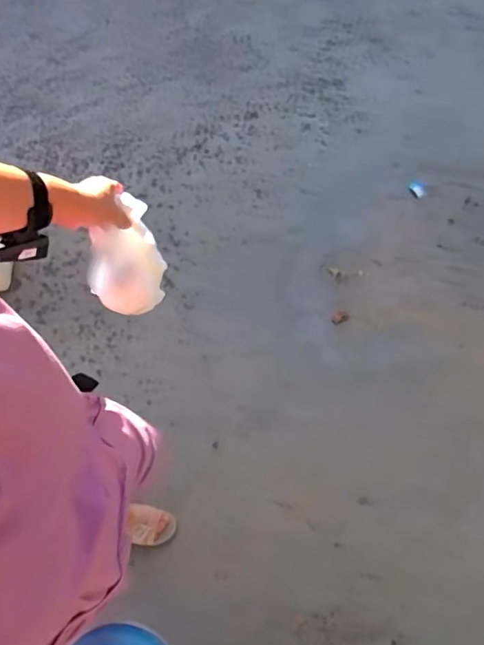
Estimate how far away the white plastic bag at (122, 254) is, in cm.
73.7
